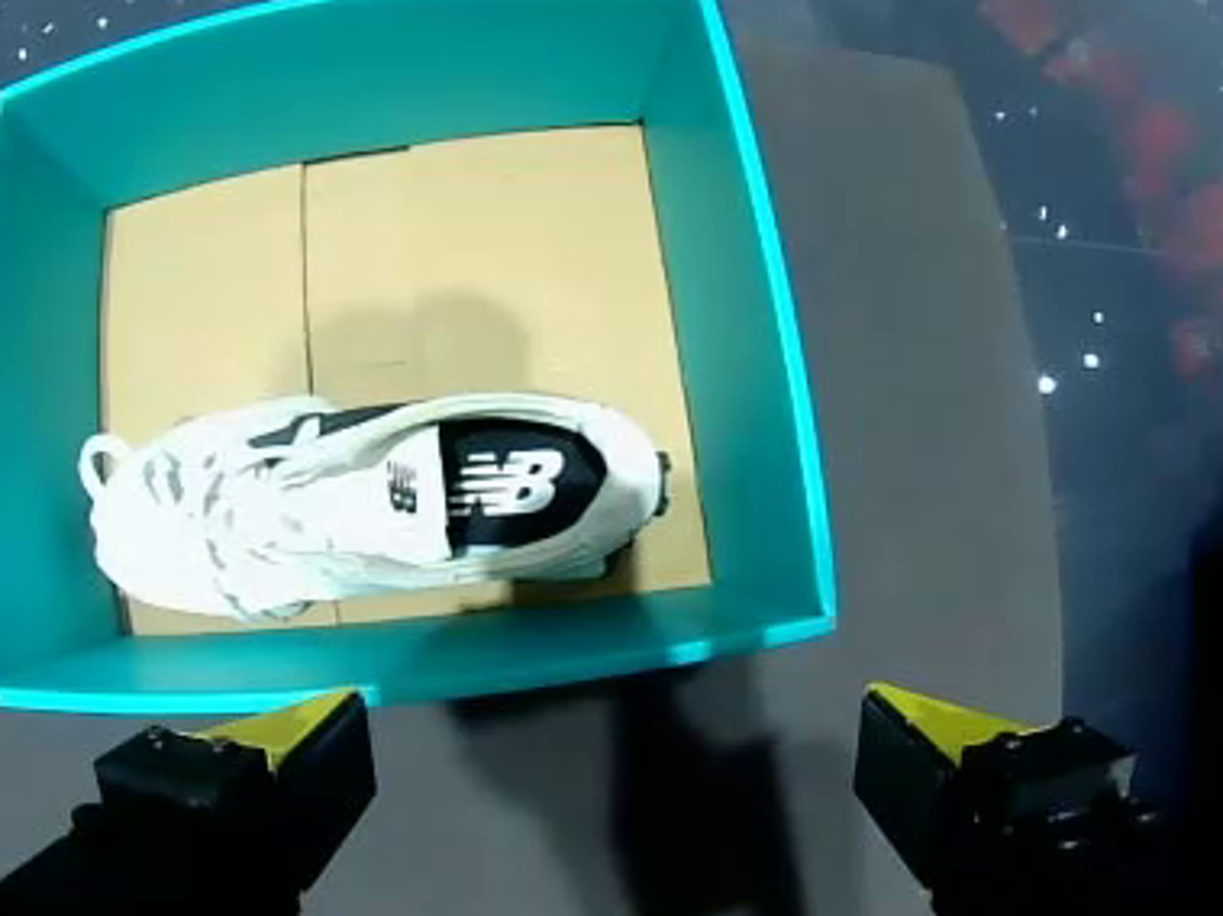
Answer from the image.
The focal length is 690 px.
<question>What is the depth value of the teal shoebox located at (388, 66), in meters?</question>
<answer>0.294 meters from the camera.</answer>
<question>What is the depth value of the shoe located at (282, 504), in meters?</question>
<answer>0.265 meters from the camera.</answer>
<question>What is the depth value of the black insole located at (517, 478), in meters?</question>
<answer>0.315 meters from the camera.</answer>
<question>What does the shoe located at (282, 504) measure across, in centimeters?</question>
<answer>About 7.6 centimeters across.</answer>
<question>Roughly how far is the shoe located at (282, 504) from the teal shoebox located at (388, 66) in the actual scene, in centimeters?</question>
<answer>The distance is about 22.2 centimeters.</answer>
